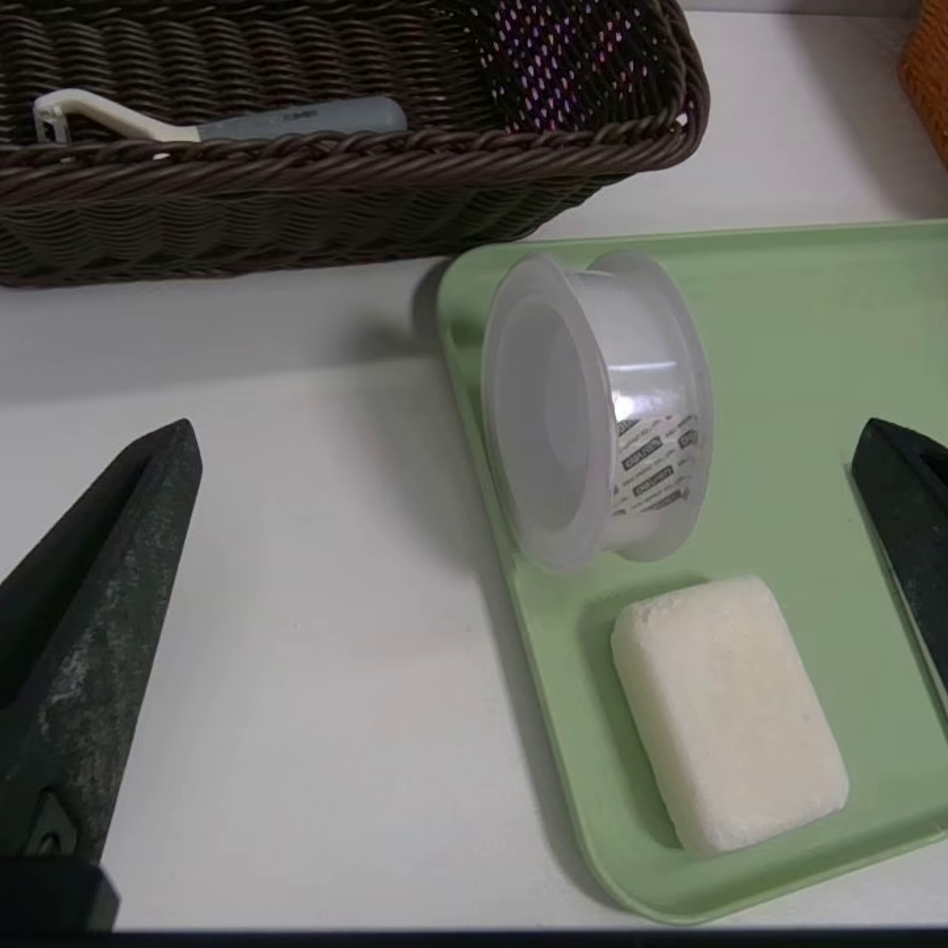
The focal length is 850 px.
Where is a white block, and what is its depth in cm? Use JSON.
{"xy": [748, 765], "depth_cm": 27.9}
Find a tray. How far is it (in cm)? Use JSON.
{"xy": [842, 311], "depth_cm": 40.8}
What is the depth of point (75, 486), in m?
0.30
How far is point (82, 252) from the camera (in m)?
0.30
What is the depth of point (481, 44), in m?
0.41
